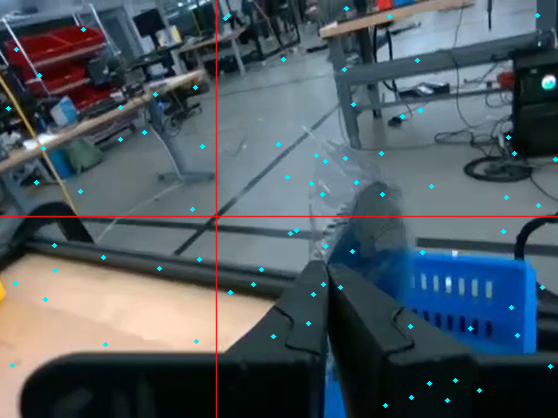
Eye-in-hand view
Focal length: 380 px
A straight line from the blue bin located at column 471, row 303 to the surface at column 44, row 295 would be 0.44 meters long.
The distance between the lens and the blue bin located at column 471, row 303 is 0.21 meters.
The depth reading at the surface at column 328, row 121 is 3.26 meters.
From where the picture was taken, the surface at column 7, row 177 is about 2.05 meters away.
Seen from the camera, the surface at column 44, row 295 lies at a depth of 0.43 meters.
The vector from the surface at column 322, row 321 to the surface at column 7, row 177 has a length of 2.48 meters.
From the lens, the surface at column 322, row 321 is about 0.07 meters away.
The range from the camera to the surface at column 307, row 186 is 2.30 meters.
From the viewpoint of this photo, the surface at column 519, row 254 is 1.22 meters away.
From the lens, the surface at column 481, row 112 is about 2.38 meters away.
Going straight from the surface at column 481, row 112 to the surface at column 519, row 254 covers 1.48 meters.
